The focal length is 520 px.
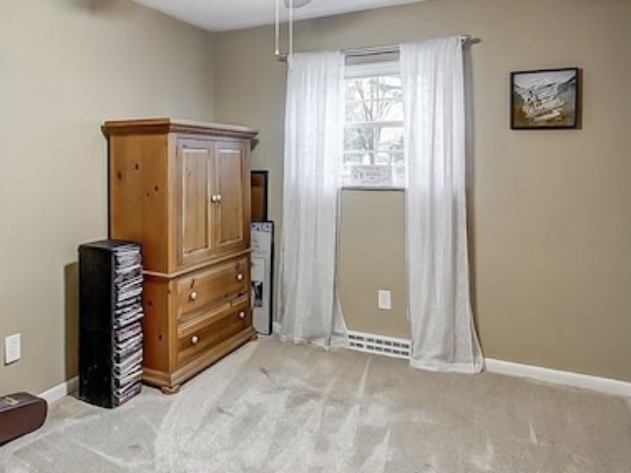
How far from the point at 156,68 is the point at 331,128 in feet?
4.16

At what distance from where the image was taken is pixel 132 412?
2654 millimetres

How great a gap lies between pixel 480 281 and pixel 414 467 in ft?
4.75

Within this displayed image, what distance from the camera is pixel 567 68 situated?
3.13 m

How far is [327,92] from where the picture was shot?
3.58m

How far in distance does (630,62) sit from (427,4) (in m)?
1.18

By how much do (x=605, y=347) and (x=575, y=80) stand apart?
152 cm

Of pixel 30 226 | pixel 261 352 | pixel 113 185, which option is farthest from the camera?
pixel 261 352

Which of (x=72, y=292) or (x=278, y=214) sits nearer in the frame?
(x=72, y=292)

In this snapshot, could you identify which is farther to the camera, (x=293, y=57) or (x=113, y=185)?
(x=293, y=57)

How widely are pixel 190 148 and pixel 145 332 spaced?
3.64ft

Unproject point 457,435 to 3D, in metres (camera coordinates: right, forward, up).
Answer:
(0.65, 2.64, -0.93)

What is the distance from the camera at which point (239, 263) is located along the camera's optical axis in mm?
3652

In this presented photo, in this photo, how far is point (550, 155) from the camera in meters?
3.22

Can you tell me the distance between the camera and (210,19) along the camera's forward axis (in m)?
3.63

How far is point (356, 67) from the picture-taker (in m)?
3.61

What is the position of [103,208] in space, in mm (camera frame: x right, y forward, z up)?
(-1279, 2999, 171)

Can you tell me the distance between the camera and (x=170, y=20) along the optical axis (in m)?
3.49

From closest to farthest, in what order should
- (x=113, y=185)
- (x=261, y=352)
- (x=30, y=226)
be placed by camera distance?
(x=30, y=226), (x=113, y=185), (x=261, y=352)

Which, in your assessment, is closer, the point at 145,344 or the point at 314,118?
the point at 145,344

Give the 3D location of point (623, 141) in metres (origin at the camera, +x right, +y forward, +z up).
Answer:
(1.67, 3.07, 0.53)

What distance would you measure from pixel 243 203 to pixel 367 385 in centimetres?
144

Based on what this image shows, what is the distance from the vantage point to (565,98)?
3.13m
